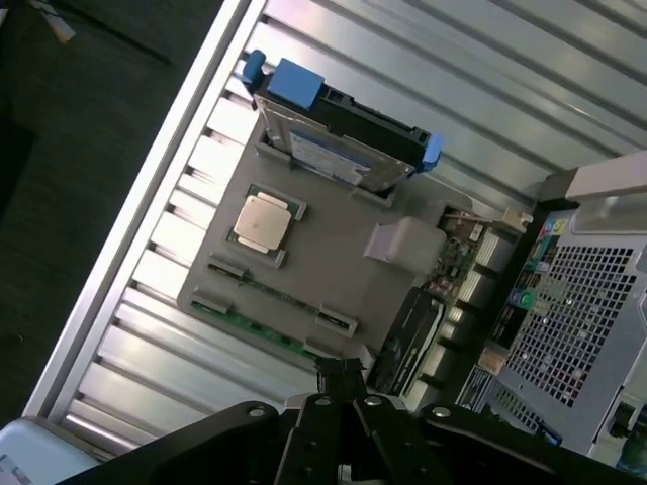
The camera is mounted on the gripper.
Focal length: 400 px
- Camera-to-surface at (x=430, y=220) range in cm? Digits only.
= 34.9
- How much distance separates the camera from the surface at (x=395, y=38) in cm? Digits only.
= 37.9
- How far away from the viewer does the surface at (x=79, y=245) sit in cm? Digits only.
= 120.7
- What's the camera's distance to the surface at (x=273, y=146) in cm? Digits only.
= 33.5
- Compute the norm of the vector from the surface at (x=131, y=226) to the surface at (x=430, y=220). In cm, please. Digits only.
= 27.6
- Could you work out the distance between the surface at (x=395, y=38) and the surface at (x=289, y=107) in cm? Digits only.
= 21.8
